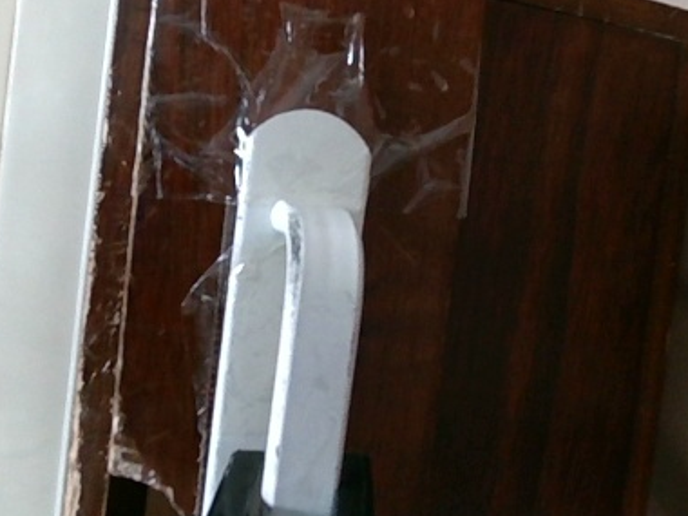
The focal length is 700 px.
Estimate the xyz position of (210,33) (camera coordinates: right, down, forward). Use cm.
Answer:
(-3.1, -5.2, 15.9)

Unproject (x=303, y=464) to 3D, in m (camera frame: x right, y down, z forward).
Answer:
(-0.008, 0.040, 0.137)

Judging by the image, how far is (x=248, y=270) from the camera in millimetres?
157

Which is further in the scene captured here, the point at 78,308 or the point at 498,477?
the point at 498,477

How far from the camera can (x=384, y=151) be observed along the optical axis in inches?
6.70

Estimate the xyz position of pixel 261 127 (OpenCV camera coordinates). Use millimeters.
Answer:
(-18, -29, 156)

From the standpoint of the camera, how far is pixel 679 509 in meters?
0.259

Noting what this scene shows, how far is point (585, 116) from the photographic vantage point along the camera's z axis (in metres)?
0.248

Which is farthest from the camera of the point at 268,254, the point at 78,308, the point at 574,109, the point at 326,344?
the point at 574,109

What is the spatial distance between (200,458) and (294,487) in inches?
1.59

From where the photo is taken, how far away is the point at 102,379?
21.5 cm

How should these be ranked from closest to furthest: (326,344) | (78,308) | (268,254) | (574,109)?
(326,344), (268,254), (78,308), (574,109)

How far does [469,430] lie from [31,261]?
6.12 inches

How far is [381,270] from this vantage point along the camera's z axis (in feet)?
0.574

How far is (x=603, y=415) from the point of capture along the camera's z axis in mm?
264

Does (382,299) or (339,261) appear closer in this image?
(339,261)

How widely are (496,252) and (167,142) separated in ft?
0.418

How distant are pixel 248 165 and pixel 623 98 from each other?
6.28 inches

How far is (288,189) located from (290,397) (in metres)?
0.047

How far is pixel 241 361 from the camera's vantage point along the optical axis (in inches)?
6.22

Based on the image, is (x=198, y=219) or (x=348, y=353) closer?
(x=348, y=353)

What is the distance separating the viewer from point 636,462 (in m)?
0.271

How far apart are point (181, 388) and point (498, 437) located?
13.1 cm
